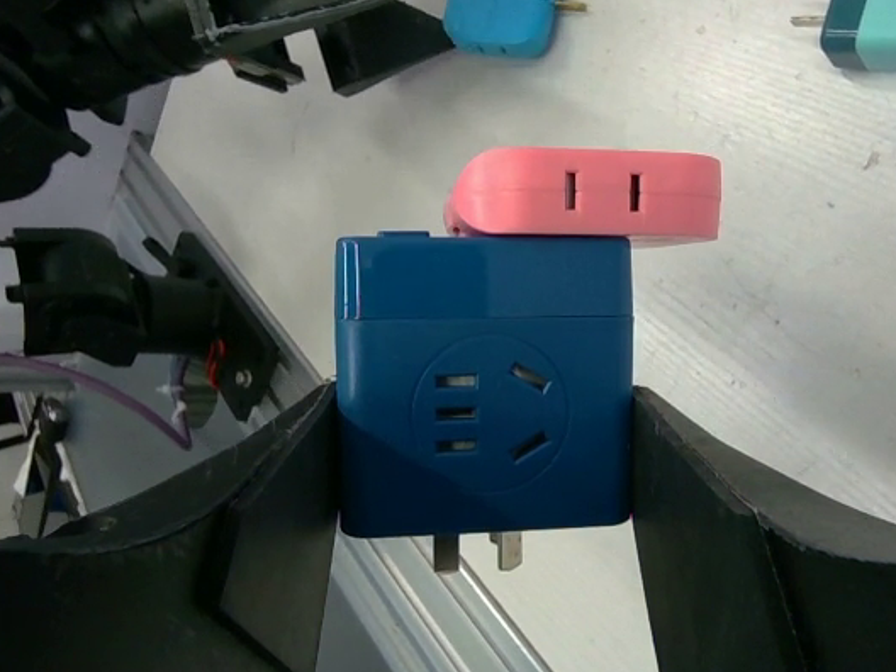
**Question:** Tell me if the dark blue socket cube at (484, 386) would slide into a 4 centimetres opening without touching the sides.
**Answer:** No

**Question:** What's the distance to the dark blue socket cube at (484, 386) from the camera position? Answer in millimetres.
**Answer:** 127 millimetres

